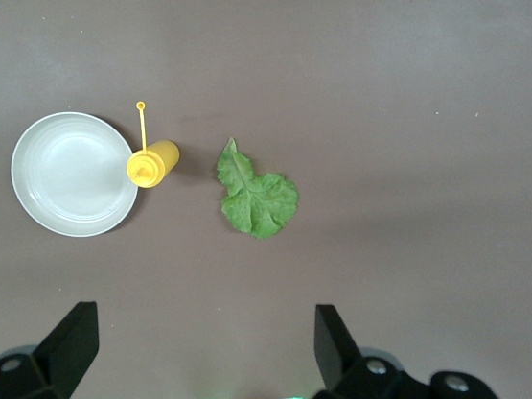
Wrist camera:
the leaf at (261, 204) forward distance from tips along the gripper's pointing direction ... 0.44m
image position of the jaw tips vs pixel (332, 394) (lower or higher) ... higher
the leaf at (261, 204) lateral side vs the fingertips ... right
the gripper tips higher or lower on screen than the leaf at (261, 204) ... lower
